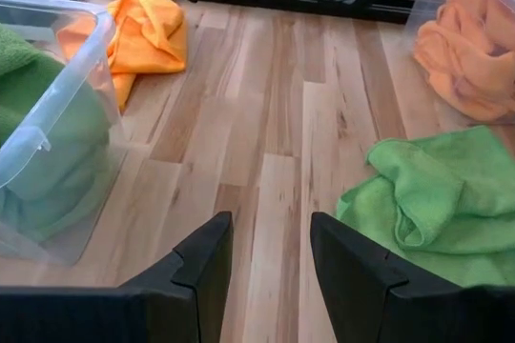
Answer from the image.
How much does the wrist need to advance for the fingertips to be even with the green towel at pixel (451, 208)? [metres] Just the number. 0.163
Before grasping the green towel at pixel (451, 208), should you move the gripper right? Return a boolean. True
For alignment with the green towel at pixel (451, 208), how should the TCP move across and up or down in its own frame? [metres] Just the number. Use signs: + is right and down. [0.181, 0.072]
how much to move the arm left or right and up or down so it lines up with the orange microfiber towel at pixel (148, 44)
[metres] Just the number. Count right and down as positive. [-0.155, -0.081]
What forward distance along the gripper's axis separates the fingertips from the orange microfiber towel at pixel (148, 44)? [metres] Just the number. 0.384
